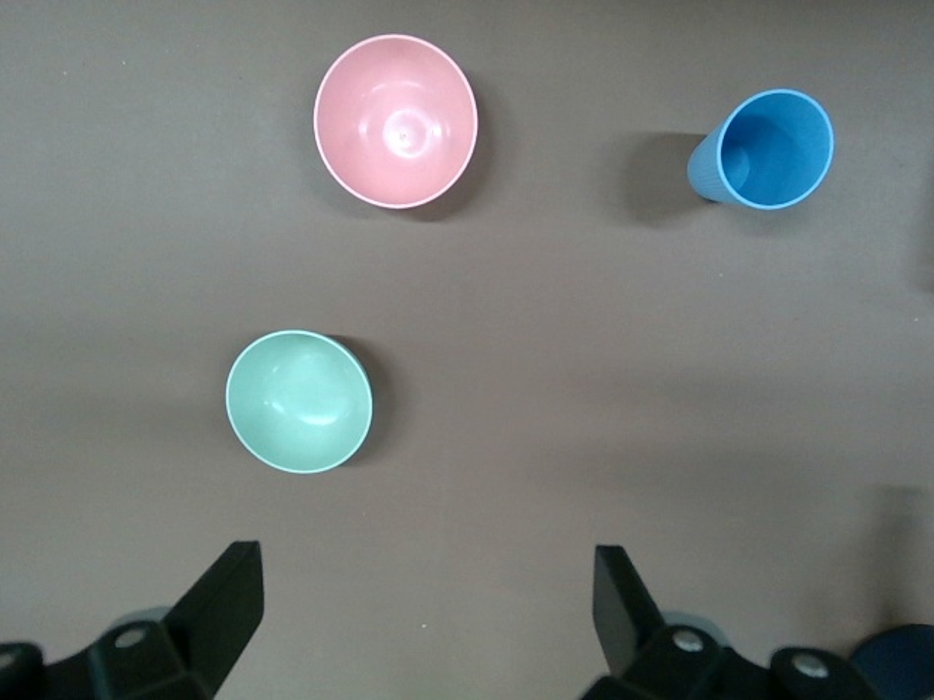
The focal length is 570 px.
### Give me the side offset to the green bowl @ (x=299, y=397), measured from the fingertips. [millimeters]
156 mm left.

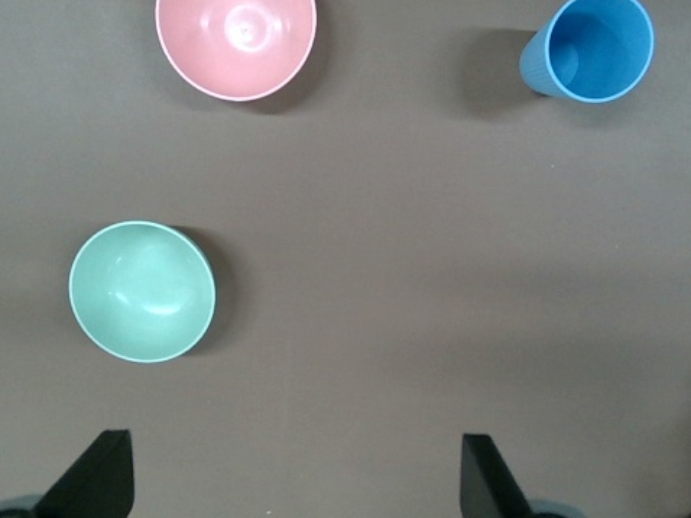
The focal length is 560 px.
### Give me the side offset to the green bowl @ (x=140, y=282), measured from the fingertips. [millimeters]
185 mm left.

